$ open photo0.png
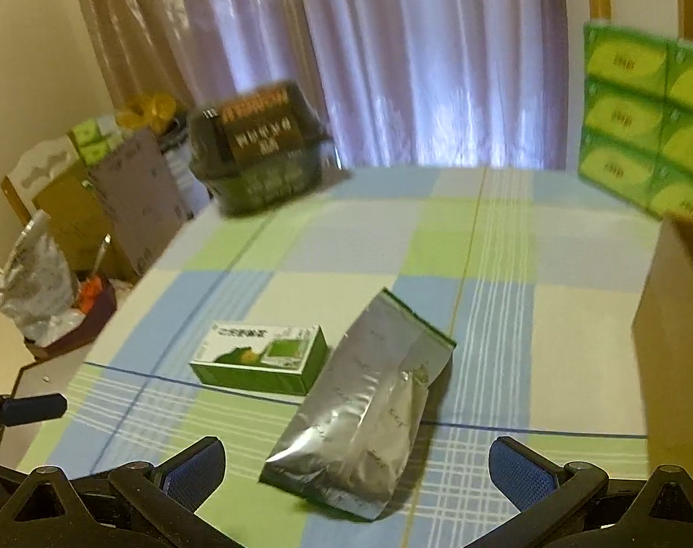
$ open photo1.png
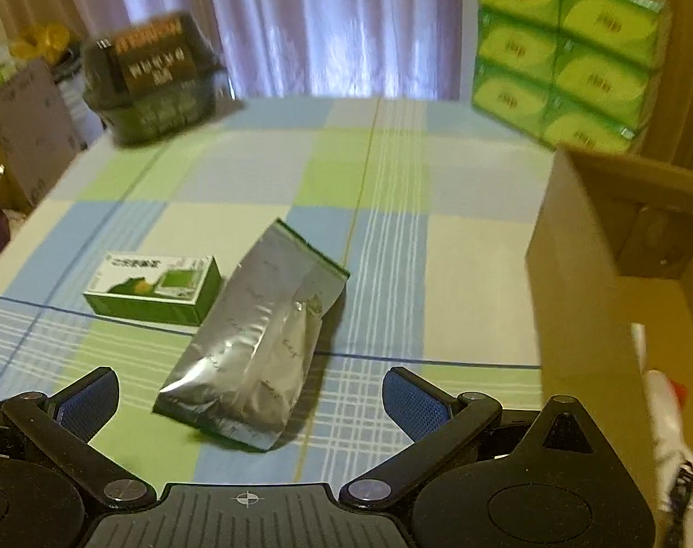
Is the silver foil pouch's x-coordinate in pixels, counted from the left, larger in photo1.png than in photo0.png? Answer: no
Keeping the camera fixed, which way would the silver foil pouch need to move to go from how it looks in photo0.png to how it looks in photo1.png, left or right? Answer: left
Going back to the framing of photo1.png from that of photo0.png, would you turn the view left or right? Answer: right
